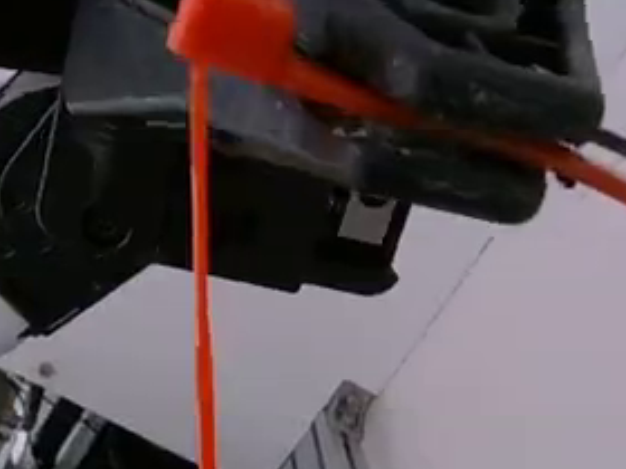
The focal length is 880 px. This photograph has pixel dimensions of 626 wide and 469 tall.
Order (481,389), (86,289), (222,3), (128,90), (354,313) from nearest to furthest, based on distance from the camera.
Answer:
(222,3) < (128,90) < (86,289) < (481,389) < (354,313)

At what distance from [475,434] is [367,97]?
0.68 meters

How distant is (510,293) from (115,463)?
4.594 feet

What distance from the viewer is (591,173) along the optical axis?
7.2cm

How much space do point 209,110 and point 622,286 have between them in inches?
23.99

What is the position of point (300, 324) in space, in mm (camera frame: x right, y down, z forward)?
(-14, 87, 856)

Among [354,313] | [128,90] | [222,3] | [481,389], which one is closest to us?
[222,3]

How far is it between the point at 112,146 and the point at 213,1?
0.249 ft

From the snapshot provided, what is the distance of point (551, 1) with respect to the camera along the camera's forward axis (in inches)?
3.84

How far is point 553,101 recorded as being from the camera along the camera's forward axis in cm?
6.4

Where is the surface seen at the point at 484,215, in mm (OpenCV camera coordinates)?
(13, -1, 68)

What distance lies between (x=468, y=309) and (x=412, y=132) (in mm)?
768

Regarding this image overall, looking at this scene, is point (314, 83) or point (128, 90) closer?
point (314, 83)

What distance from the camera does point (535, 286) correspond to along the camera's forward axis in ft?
2.43

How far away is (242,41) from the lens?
63 millimetres

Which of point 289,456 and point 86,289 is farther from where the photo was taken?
point 289,456

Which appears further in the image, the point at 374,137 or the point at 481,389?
the point at 481,389

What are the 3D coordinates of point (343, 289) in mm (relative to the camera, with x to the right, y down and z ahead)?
(5, 10, 163)

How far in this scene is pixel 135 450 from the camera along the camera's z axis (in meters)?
1.96

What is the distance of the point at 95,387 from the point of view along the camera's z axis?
850 mm

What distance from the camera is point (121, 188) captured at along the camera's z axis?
137 millimetres

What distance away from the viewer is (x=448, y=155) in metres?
0.07

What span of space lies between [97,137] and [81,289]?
0.348ft
